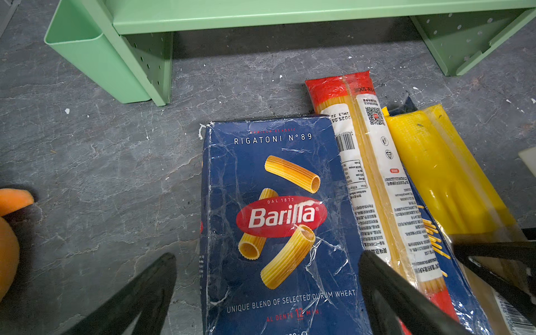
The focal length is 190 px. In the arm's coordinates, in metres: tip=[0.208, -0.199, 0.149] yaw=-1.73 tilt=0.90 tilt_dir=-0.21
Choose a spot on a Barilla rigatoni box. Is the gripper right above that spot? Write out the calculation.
Barilla rigatoni box: pixel (281, 247)
Where the gripper would land: (260, 260)
Error right in the picture ~ 0.019 m
Error up in the picture ~ 0.009 m
Picture right, in the arm's axes = (cos(yaw), sin(yaw)) = (cos(-1.73), sin(-1.73)) = (-0.159, -0.987)
Picture up, in the arm's axes = (-sin(yaw), cos(yaw)) = (0.987, -0.159)
Move = error right * picture right + error up * picture up = 0.019 * (-0.159, -0.987) + 0.009 * (0.987, -0.159) = (0.006, -0.020) m
Target = tip + move = (0.208, -0.199) + (0.006, -0.020) = (0.214, -0.219) m
Distance to move = sqrt(0.006**2 + (-0.020)**2) = 0.021 m
Lined up (within 0.02 m)? 0.021 >= 0.02, so no
